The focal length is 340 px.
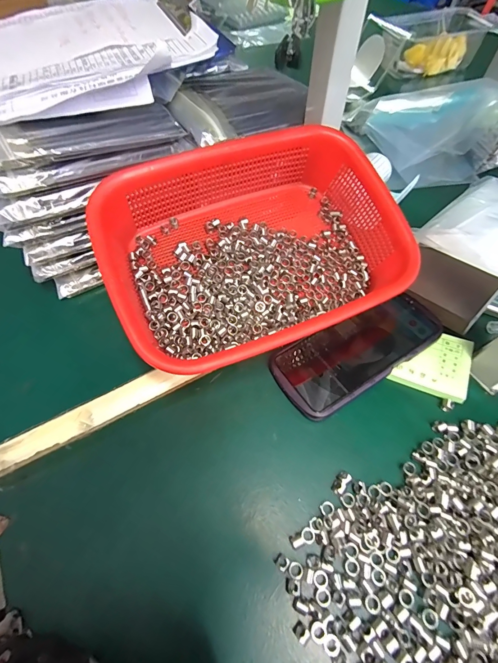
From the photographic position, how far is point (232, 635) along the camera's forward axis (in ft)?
0.767

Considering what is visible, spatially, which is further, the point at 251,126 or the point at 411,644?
the point at 251,126

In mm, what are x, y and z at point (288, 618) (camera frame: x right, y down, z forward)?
(28, 198, 233)

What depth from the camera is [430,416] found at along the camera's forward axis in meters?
0.313

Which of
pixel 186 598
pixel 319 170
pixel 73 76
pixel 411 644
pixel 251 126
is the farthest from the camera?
pixel 319 170

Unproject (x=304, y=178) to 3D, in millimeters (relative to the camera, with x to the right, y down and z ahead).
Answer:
(68, -187, 413)

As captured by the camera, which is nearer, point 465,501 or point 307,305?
point 465,501

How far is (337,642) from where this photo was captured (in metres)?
0.223

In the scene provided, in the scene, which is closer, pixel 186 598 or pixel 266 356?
pixel 186 598

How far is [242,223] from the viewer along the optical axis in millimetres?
379

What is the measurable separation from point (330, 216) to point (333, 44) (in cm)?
15.7

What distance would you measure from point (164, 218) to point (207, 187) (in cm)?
6.0

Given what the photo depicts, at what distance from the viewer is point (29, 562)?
0.828 feet

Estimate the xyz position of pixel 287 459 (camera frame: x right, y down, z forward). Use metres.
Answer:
(0.033, 0.111, 0.293)

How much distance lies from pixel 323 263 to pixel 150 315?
0.643ft

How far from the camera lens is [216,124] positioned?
345mm

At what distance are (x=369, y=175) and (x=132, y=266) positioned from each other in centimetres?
26.9

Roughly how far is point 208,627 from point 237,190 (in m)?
0.406

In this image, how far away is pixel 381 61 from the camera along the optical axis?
68.8 cm

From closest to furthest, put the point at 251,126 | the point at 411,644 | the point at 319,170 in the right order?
the point at 411,644, the point at 251,126, the point at 319,170

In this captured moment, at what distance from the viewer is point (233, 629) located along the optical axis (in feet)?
0.773

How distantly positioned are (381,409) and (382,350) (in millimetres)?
57

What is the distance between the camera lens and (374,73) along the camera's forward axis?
2.280ft
